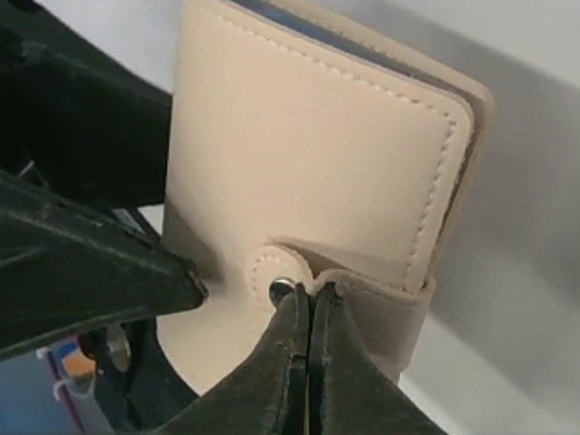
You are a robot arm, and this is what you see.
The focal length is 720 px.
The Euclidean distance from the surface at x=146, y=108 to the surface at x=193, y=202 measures 35 millimeters.
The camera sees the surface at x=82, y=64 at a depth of 189 millimeters.
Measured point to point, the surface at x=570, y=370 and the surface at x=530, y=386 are 15 millimeters apart.
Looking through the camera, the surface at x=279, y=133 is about 146 millimeters away.
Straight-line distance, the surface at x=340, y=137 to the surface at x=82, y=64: 85 millimeters.
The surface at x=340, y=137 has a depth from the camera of 138 millimeters.
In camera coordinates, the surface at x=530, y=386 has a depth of 193 millimeters.
